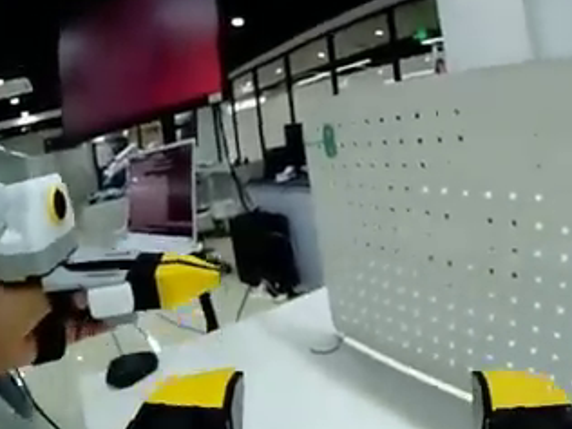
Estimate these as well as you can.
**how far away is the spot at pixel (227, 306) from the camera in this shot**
274.2 centimeters

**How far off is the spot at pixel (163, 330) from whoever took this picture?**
262.2 centimeters

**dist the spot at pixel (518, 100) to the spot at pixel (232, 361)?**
54.5 centimeters

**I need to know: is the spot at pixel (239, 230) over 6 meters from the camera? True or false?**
False

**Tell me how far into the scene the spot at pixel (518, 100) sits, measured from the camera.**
26.1 centimeters

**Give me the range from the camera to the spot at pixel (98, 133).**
87.2 centimeters

